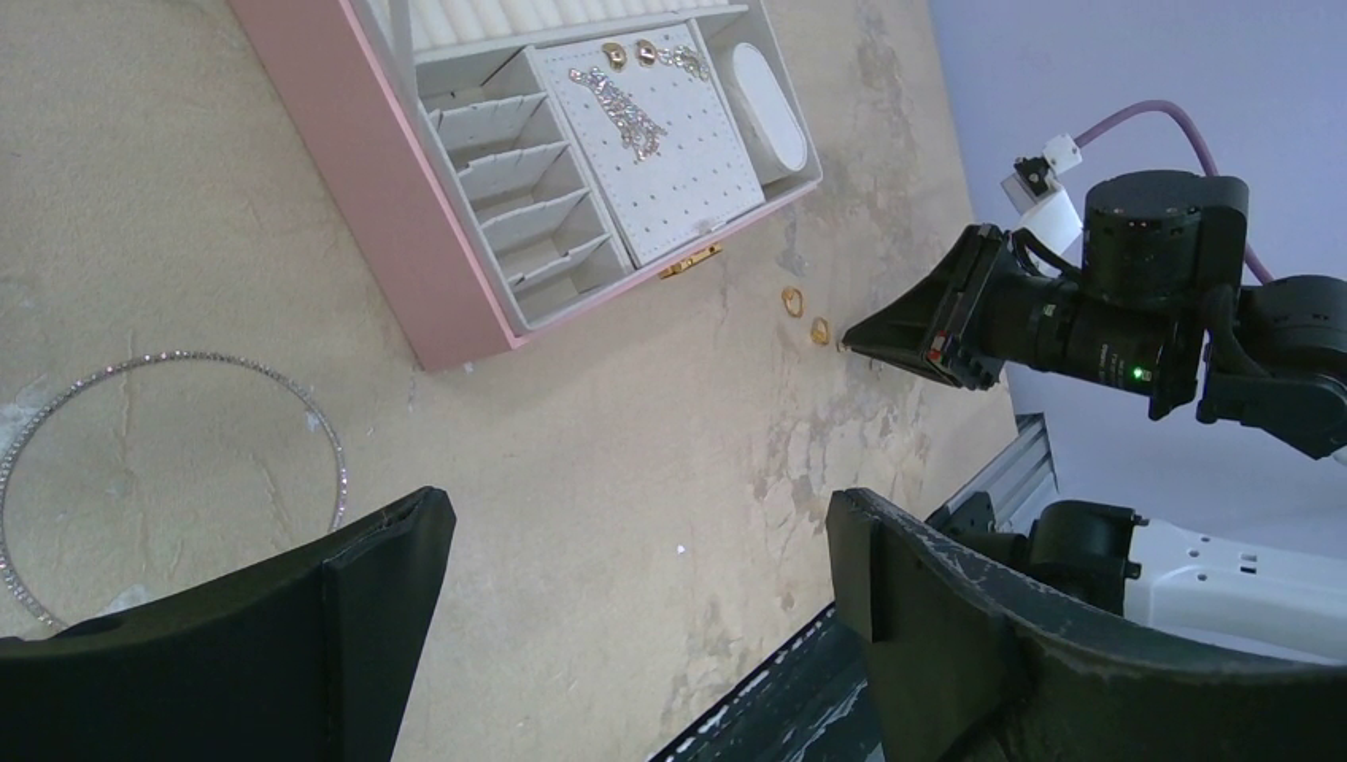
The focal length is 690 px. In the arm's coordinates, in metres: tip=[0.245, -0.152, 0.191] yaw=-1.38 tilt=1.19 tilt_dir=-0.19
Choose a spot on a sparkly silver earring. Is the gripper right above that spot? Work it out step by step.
Sparkly silver earring: at (632, 123)
Going straight down, the gripper lands at: (360, 513)
Gap right in the image ≈ 0.069 m
Gap up in the image ≈ 0.170 m
Image right, in the arm's axes = (cos(yaw), sin(yaw)) = (cos(-1.38), sin(-1.38)) = (0.190, -0.982)
Image up, in the arm's axes = (-sin(yaw), cos(yaw)) = (0.982, 0.190)
Move = gap right × image right + gap up × image up = 0.069 × (0.190, -0.982) + 0.170 × (0.982, 0.190) = (0.180, -0.035) m
Goal = tip + move = (0.245, -0.152) + (0.180, -0.035) = (0.425, -0.187) m
Distance to move = √(0.180² + (-0.035)²) = 0.183 m
Lined up (within 0.02 m)? 0.183 ≥ 0.02, so no
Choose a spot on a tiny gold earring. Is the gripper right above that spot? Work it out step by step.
Tiny gold earring: at (615, 51)
Going straight down, the gripper lands at: (360, 513)
Gap right in the image ≈ 0.059 m
Gap up in the image ≈ 0.201 m
Image right, in the arm's axes = (cos(yaw), sin(yaw)) = (cos(-1.38), sin(-1.38)) = (0.190, -0.982)
Image up, in the arm's axes = (-sin(yaw), cos(yaw)) = (0.982, 0.190)
Move = gap right × image right + gap up × image up = 0.059 × (0.190, -0.982) + 0.201 × (0.982, 0.190) = (0.209, -0.020) m
Goal = tip + move = (0.245, -0.152) + (0.209, -0.020) = (0.454, -0.172) m
Distance to move = √(0.209² + (-0.020)²) = 0.210 m
Lined up (within 0.02 m)? 0.210 ≥ 0.02, so no
